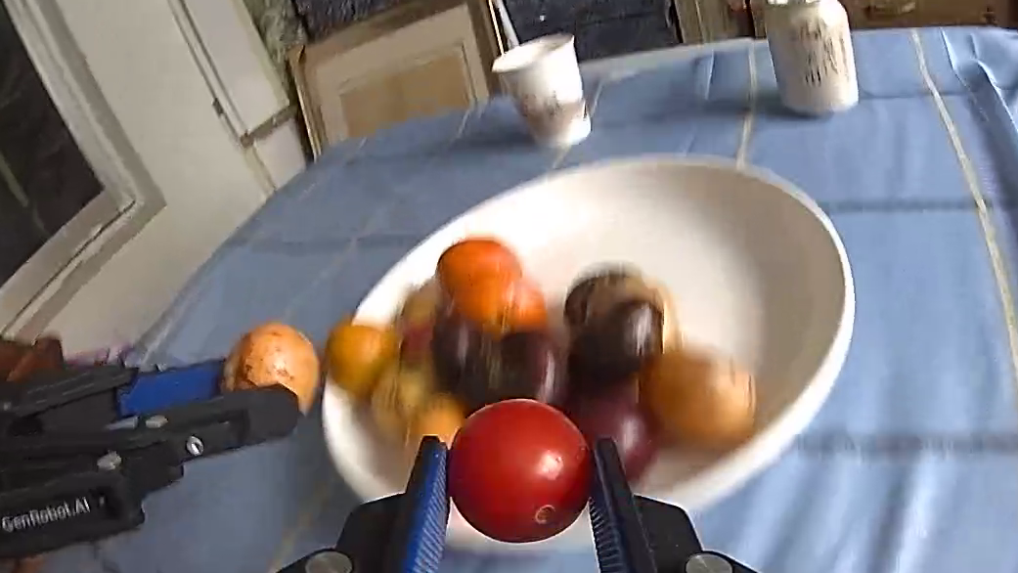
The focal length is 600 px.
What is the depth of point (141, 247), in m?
1.233
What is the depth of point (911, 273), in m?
0.252
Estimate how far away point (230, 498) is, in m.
0.304
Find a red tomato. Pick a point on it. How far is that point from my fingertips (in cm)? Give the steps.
Where the fingertips would meet: pixel (525, 469), depth ≈ 12.9 cm
Red tomato: pixel (522, 470), depth ≈ 10.7 cm
Ahead = object depth - fingertip depth = 10.7 - 12.9 = -2.2 cm
Right of the fingertips ≈ -0.1 cm
Down from the fingertips ≈ -0.6 cm
Total distance = √(ahead² + right² + down²) = √((-2.2)² + (-0.1)² + (-0.6)²) = 2.3 cm
